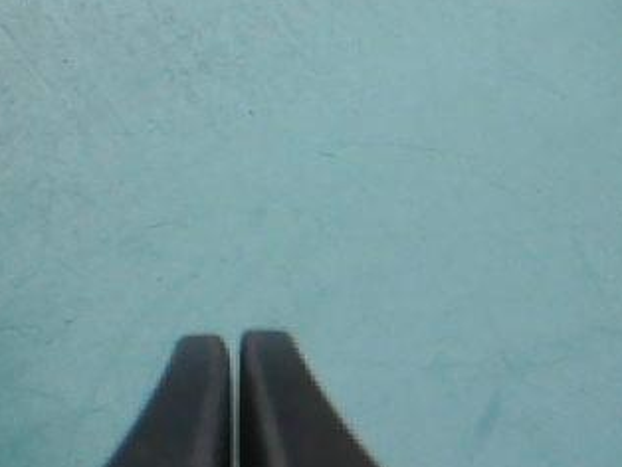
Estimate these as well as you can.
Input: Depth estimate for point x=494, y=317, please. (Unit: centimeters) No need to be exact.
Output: The depth is 30 cm.
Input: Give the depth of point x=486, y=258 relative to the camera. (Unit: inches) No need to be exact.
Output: It's about 12 in away.
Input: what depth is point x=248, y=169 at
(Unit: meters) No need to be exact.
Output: Looks like 0.33 m.
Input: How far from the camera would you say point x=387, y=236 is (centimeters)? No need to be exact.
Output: Estimated at 31 cm.
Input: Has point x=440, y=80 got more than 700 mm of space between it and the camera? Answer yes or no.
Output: No.
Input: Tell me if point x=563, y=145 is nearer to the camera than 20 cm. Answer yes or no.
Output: No.
